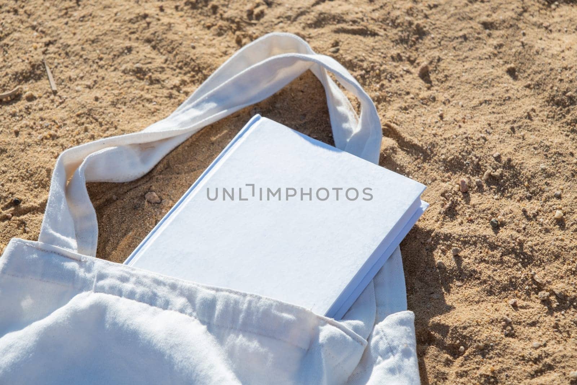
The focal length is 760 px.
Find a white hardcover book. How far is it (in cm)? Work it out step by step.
Pixel: (284, 222)
Edge pixels: (129, 256), (427, 205)
Size in the image = √((427 - 129)² + (256 - 205)²) = 302 px
True size ≈ 19.6 cm
Depth = focal length × true size / size in the image = 760 × 19.6 / 302 = 49.3 cm
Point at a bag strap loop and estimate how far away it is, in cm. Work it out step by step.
Pixel: (195, 116)
Edge pixels: (47, 201), (345, 70)
Size in the image = √((345 - 47)² + (201 - 70)²) = 326 px
True size ≈ 23.3 cm
Depth = focal length × true size / size in the image = 760 × 23.3 / 326 = 54.3 cm
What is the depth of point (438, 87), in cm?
57.5
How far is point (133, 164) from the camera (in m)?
0.540
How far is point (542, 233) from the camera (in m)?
0.506
